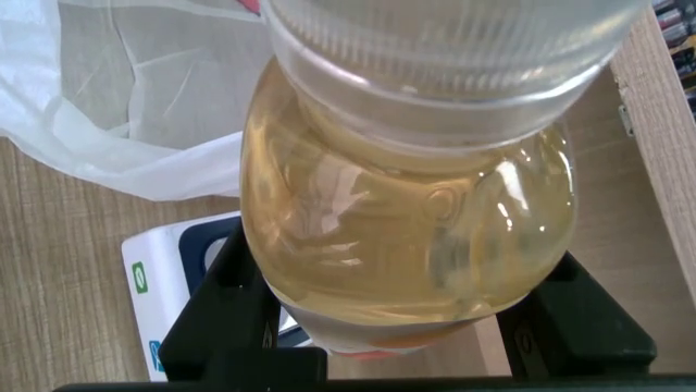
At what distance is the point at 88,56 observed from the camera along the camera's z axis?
0.24 metres

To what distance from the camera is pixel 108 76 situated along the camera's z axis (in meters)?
0.24

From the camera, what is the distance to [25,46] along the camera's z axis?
0.13 meters

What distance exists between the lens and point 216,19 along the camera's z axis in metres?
0.30

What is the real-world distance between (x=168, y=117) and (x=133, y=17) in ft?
0.25

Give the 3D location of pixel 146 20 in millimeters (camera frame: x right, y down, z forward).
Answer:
(-150, -130, 263)

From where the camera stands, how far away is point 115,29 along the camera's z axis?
0.25m

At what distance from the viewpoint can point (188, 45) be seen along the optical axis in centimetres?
28.0

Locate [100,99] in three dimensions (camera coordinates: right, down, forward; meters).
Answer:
(-0.168, -0.064, 0.239)

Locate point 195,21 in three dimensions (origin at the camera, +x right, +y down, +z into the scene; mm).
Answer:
(-123, -140, 286)

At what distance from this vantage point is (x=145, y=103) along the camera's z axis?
25.4cm

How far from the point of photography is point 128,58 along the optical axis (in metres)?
0.25

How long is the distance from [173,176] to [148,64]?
134 millimetres

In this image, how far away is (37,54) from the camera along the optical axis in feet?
0.44
